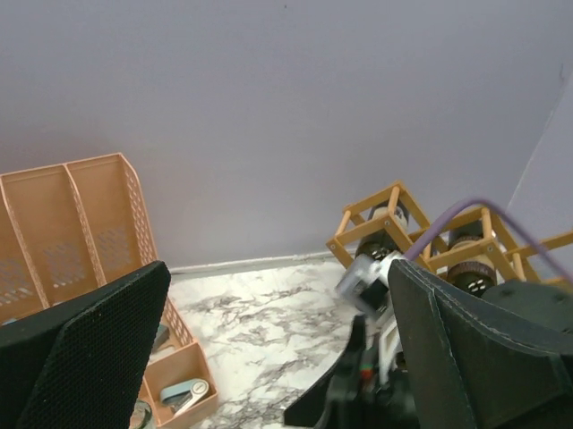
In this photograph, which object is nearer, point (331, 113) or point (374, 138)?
point (331, 113)

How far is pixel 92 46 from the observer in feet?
1.815

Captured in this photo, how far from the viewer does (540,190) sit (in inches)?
35.09

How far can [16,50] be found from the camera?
535 mm

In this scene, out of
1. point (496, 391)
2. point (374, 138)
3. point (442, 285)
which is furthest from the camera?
point (374, 138)

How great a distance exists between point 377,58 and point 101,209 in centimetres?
52.7

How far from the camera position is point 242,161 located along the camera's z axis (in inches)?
28.00

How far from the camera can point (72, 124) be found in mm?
603

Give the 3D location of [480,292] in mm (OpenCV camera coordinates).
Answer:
(287, 116, 562)

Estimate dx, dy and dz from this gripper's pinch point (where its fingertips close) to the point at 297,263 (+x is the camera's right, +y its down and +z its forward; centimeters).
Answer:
(2.8, 8.6, 69.6)

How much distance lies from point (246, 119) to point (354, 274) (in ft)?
1.551

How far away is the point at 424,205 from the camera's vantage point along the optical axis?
0.896 meters

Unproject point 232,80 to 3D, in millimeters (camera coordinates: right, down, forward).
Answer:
(-86, -214, 625)

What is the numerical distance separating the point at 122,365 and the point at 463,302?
0.094 metres

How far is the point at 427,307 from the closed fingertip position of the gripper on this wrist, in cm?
6.0

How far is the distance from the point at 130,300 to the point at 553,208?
0.998 meters

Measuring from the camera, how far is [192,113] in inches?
25.17

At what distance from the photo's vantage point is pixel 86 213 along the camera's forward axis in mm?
627

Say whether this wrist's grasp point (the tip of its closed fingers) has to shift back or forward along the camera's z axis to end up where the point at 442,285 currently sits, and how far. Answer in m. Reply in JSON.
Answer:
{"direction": "back", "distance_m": 0.038}

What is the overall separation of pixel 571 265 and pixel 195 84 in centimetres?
86.8

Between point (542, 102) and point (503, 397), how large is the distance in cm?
94.2

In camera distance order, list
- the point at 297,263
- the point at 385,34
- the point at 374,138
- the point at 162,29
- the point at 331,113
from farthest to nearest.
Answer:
1. the point at 297,263
2. the point at 374,138
3. the point at 331,113
4. the point at 385,34
5. the point at 162,29

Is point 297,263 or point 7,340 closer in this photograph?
point 7,340

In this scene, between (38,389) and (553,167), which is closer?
(38,389)

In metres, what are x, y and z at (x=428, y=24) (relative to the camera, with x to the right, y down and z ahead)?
(0.241, -0.323, 0.652)

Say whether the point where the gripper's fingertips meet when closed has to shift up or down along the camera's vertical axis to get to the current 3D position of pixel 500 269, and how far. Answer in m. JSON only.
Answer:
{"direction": "down", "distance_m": 0.061}

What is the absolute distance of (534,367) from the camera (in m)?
0.061
